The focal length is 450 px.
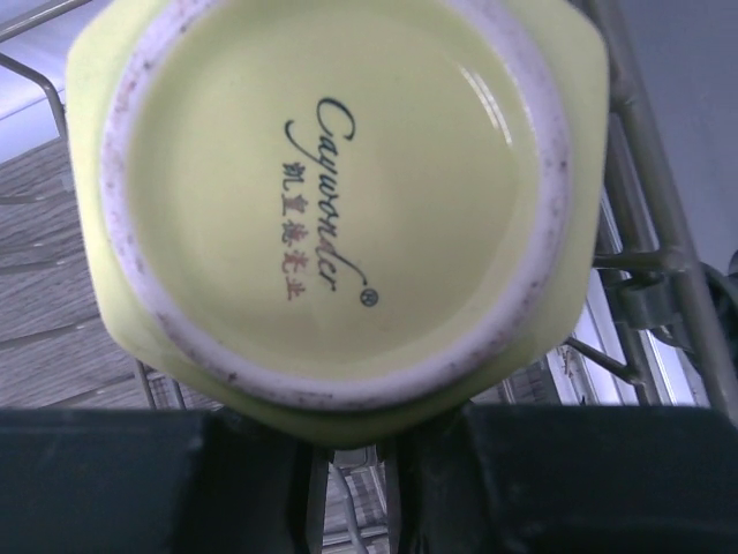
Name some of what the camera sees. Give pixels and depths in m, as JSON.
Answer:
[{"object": "pale yellow mug", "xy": [336, 196], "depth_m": 0.063}]

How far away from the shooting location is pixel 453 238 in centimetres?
6.4

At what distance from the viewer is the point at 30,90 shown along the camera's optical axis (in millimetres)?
184

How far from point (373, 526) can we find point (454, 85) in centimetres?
17.0

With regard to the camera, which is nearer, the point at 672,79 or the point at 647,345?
the point at 647,345

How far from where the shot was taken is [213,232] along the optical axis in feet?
0.209

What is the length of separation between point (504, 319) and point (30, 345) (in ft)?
0.710

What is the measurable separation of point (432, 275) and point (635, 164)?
45mm

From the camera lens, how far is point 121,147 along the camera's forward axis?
2.43 inches

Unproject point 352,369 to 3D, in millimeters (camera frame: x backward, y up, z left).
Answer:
(-64, -12, 1)

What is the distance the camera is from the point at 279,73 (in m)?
0.061

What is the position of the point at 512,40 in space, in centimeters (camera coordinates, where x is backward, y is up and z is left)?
(-6.1, 3.3, -2.0)

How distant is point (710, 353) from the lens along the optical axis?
0.077 metres

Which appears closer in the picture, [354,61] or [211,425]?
[211,425]

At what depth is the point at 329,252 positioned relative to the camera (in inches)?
2.48

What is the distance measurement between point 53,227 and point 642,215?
0.713 ft

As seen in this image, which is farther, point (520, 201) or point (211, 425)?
point (520, 201)

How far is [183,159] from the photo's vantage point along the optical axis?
6.3cm
